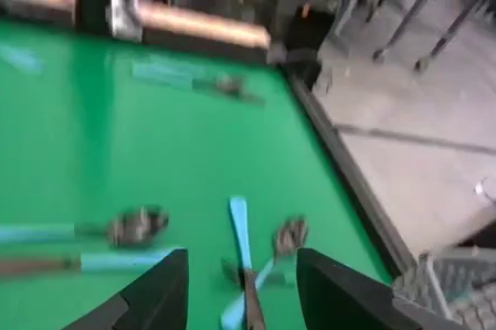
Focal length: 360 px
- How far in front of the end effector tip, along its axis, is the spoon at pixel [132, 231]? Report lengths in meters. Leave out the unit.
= 0.223
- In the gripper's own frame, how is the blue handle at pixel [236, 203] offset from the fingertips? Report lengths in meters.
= right: 0.023 / down: 0.101 / forward: 0.309
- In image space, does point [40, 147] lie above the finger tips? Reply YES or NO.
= YES
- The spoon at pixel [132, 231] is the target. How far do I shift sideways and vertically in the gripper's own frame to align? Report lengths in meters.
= left: 0.086 / down: 0.097
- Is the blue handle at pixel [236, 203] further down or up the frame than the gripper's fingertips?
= up
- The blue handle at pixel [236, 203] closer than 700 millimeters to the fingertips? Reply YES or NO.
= YES
